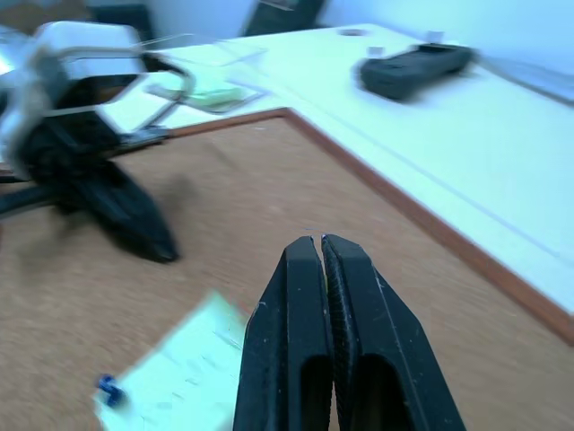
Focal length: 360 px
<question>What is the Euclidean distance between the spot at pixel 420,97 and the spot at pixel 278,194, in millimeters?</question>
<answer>I'd say 327 millimeters.</answer>
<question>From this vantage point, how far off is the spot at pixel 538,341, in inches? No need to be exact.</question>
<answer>Approximately 7 inches.</answer>
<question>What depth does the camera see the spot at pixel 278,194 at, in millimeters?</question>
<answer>276 millimeters, roughly.</answer>
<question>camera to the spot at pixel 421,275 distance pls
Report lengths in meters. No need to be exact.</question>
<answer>The spot at pixel 421,275 sits about 0.21 meters away.</answer>
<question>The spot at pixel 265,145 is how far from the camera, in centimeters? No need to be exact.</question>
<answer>The depth is 34 centimeters.</answer>
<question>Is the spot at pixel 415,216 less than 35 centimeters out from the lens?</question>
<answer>yes</answer>
